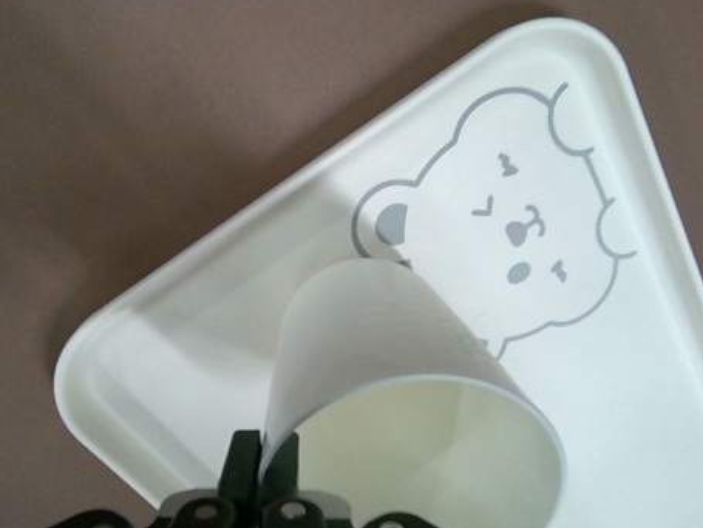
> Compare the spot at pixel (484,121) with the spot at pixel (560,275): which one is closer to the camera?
The spot at pixel (484,121)
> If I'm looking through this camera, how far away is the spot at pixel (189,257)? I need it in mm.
190 mm
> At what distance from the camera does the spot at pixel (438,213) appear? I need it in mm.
213 mm
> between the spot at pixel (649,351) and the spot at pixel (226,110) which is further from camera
The spot at pixel (649,351)
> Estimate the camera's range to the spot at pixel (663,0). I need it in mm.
210 mm
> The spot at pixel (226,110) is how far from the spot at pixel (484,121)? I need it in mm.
86 mm
